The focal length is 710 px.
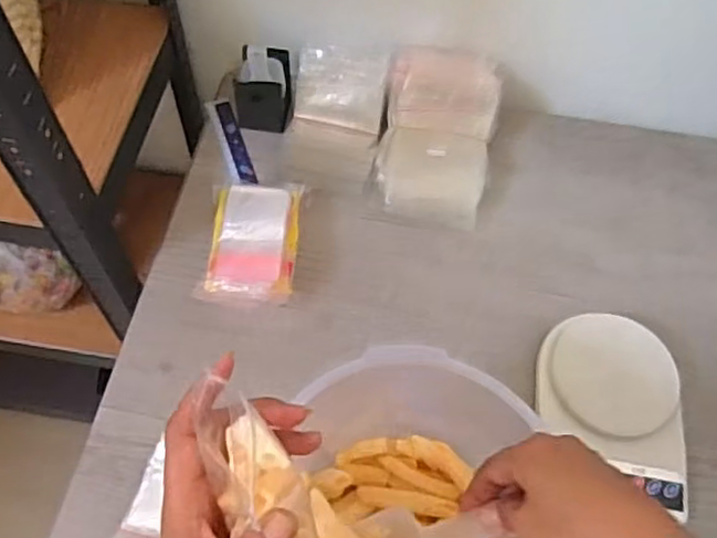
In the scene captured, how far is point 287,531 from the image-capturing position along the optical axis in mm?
311

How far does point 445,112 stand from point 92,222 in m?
0.383

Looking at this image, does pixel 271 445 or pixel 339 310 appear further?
pixel 339 310

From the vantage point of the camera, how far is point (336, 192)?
765 millimetres

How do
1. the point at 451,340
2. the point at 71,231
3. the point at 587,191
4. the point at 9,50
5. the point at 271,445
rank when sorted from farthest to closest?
the point at 587,191
the point at 451,340
the point at 71,231
the point at 9,50
the point at 271,445

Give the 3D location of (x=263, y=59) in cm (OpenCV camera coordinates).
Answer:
(-9.7, -21.5, 69.6)

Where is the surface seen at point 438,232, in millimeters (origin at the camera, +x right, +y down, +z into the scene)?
(83, -41, 741)

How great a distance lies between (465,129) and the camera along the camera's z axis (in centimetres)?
76.3

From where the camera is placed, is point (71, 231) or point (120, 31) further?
point (120, 31)

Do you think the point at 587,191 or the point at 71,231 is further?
the point at 587,191

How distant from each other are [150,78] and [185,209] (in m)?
0.144

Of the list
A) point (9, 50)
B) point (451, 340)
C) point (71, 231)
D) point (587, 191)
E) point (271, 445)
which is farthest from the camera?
point (587, 191)

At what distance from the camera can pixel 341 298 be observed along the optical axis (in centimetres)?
71.3

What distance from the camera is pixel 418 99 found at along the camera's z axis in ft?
2.494

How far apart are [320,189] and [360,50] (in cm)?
16.2

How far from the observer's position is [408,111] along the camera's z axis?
76.1 centimetres

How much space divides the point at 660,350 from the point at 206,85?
596 mm

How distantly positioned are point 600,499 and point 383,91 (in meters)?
0.515

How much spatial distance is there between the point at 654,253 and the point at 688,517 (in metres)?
0.259

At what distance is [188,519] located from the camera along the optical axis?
35.2 cm

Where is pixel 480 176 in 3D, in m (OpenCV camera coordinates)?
(0.132, -0.103, 0.763)

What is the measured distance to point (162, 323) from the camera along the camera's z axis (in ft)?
2.353

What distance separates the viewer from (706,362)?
0.705 metres
